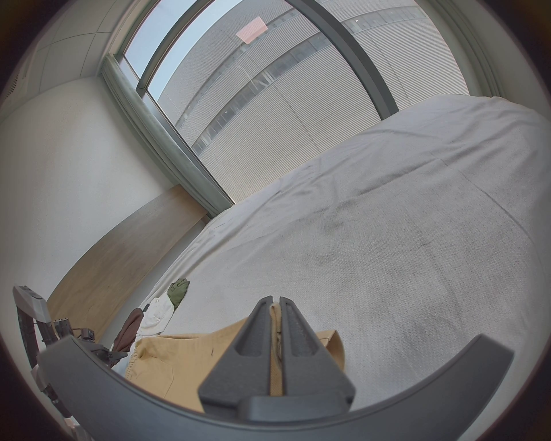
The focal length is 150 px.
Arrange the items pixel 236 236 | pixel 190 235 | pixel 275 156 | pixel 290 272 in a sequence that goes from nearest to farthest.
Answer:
pixel 290 272
pixel 236 236
pixel 275 156
pixel 190 235

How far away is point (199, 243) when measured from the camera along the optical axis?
87.8cm

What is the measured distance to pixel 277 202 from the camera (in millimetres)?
514

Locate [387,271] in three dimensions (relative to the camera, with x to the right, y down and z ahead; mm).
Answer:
(112, 50, 121)

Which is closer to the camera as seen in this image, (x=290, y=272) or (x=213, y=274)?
(x=290, y=272)

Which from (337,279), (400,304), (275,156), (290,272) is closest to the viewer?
(400,304)

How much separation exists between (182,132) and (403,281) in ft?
5.384

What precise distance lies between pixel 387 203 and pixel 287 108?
37.82 inches

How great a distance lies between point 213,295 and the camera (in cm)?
28.7

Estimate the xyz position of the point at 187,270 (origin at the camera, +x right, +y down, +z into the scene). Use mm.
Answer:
(-354, 202, 531)

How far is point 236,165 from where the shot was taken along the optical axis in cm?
114.3

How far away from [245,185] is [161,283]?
3.030 feet

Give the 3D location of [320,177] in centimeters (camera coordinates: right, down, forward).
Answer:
(14.6, -13.9, 45.4)

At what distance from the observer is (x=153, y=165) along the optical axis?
1121 mm

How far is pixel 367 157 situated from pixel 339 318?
1.313 ft

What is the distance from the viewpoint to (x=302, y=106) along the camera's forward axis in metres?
0.802

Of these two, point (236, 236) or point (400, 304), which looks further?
point (236, 236)

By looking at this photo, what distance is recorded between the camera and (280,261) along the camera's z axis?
247 mm

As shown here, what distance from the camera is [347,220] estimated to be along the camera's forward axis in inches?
8.66

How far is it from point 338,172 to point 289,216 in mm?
194

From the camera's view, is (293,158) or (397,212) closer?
(397,212)

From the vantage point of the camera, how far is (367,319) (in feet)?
0.328

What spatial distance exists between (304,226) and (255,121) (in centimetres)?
97.3
